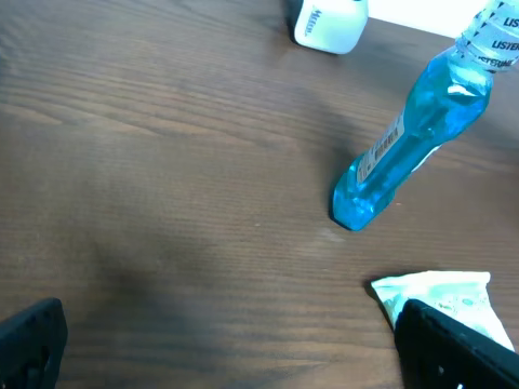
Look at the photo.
From the current fingertip position, the blue mouthwash bottle is reached by moving 121 millimeters to the right, 31 millimeters up and 124 millimeters forward.
To bring the tool in line with the packet, nudge it right.
The depth of the packet is 231 millimeters.
